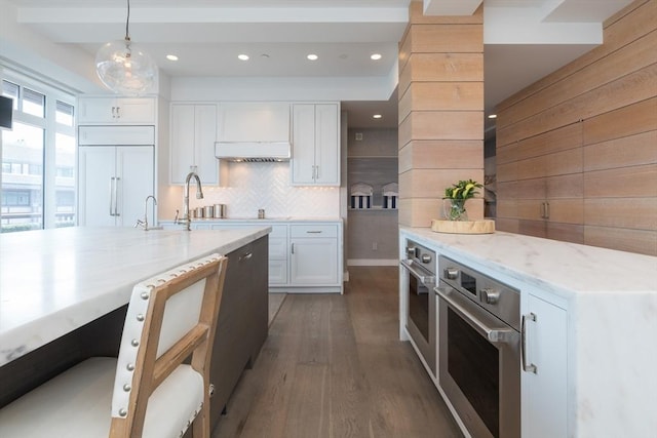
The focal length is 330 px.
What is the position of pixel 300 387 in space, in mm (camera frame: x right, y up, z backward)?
(-168, -1003, -1941)

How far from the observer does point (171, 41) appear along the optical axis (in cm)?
303

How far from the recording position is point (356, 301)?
3768 mm

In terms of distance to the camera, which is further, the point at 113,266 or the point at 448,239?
the point at 448,239

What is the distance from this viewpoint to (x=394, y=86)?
3684mm

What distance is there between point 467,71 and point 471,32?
31cm

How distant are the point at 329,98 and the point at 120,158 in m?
2.71

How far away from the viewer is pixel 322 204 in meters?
4.62

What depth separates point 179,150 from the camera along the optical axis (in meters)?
4.28

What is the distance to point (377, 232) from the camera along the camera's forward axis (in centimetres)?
594

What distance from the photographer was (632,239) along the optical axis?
250 cm

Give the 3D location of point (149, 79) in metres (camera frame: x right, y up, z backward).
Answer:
(-1.25, 0.98, -2.28)

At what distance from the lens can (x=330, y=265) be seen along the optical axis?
4059 mm

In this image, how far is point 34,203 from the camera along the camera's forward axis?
3844 mm

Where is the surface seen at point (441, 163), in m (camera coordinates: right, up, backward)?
(0.87, 0.42, -2.49)

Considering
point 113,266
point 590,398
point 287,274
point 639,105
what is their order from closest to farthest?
point 590,398 → point 113,266 → point 639,105 → point 287,274

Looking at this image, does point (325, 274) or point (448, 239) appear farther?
point (325, 274)

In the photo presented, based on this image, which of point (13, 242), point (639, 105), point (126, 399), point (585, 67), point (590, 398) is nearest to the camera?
point (126, 399)

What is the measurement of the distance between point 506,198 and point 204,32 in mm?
3921

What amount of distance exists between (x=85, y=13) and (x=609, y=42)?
4.43 meters

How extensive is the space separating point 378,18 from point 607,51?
1952 millimetres

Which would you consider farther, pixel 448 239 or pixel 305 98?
pixel 305 98

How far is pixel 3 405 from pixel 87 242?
833 millimetres
